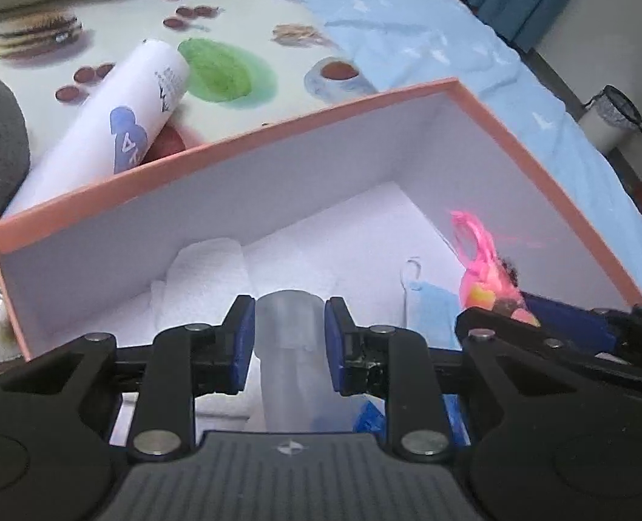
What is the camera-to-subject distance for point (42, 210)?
0.497ft

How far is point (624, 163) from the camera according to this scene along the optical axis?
175.9 cm

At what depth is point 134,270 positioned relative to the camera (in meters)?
0.235

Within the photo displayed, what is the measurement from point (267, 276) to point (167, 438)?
0.791 ft

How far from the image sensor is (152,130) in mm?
288

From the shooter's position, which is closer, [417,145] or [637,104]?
[417,145]

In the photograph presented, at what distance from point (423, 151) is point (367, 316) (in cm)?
13.8

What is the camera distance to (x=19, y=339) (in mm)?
126

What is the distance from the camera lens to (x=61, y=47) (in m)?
0.328

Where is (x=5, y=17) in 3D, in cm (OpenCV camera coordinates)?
(-30.9, -22.8, 31.6)

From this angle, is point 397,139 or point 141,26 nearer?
point 397,139

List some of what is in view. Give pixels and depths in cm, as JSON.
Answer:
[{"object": "white tube", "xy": [123, 119], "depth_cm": 26.4}, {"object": "folded white cloth", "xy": [206, 275], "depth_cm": 28.0}, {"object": "orange box", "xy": [221, 148], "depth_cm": 20.0}, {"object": "blue face mask", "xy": [431, 318], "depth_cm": 32.4}, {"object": "bin", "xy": [612, 119], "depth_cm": 155.2}]

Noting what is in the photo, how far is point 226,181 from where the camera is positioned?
22.3 centimetres

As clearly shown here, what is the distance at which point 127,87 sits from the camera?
27.3 cm

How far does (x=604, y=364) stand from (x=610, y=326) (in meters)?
0.048

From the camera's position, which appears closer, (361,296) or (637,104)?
(361,296)

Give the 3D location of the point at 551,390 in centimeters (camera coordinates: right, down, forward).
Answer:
(4.6, 2.7, 8.1)

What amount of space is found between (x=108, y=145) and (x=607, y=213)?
0.570m
